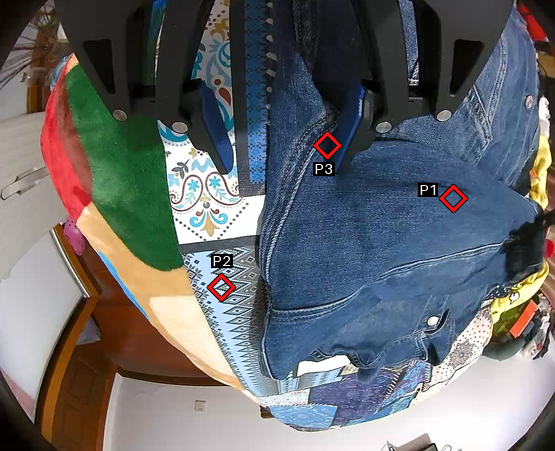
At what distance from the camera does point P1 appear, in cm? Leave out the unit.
11
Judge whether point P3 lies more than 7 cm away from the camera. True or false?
true
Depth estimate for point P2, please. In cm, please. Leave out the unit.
15
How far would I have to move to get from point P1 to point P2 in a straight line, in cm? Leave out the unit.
18
